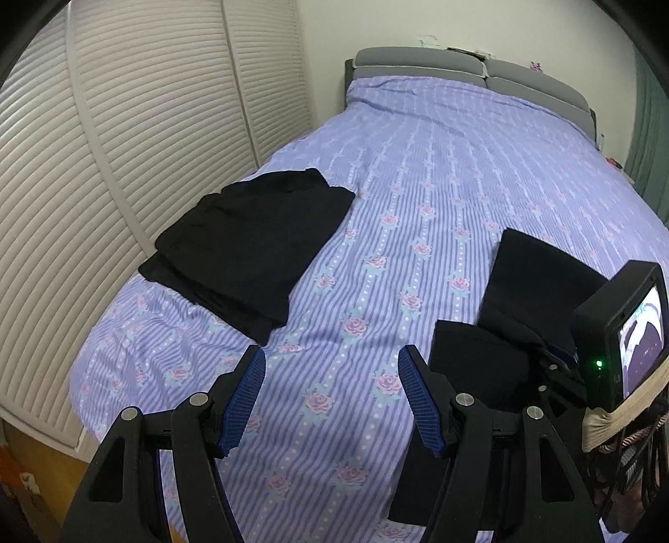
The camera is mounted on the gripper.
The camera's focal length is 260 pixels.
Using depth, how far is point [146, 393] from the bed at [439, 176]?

about 54.6 cm

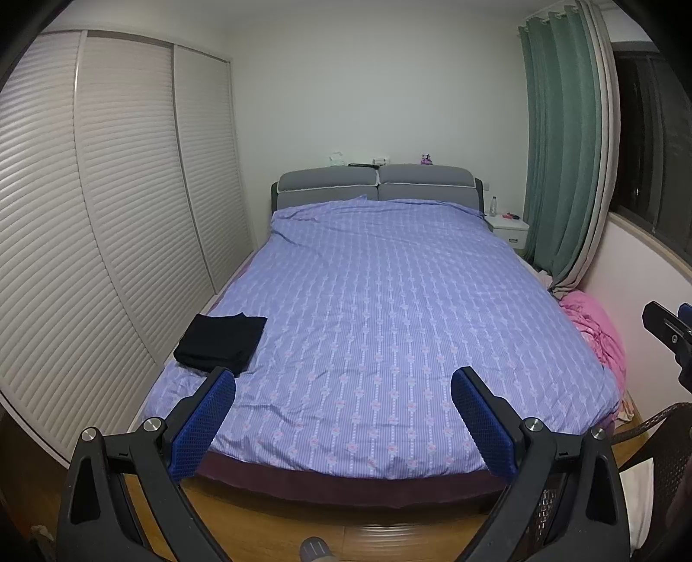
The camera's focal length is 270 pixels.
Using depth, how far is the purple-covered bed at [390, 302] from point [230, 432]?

about 76.4 cm

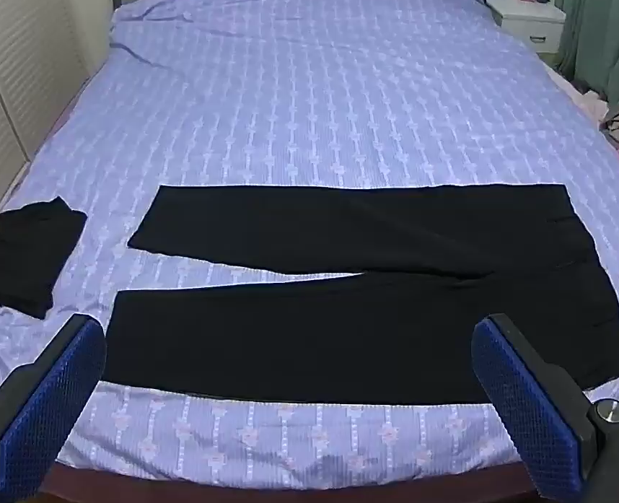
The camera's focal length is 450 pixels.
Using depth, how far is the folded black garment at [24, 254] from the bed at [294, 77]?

about 87.7 cm

